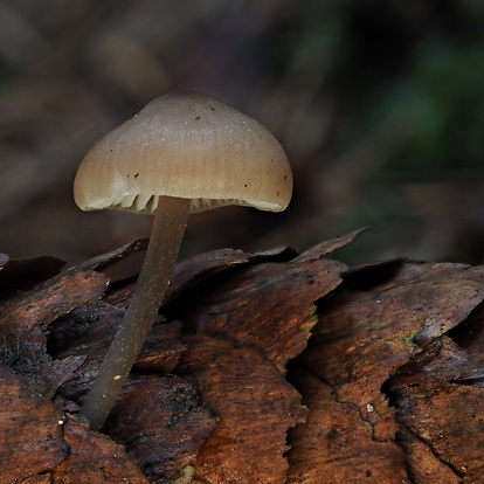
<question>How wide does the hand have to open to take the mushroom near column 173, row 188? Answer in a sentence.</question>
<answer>That'd be about 1.9 cm.</answer>
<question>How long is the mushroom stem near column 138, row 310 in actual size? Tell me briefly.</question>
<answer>Looks like 2.3 cm.</answer>
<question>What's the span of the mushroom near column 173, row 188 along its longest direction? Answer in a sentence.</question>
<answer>I'd put the mushroom near column 173, row 188 at 3.1 cm.</answer>
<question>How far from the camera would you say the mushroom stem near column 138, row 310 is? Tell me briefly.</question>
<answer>10.5 cm or so.</answer>
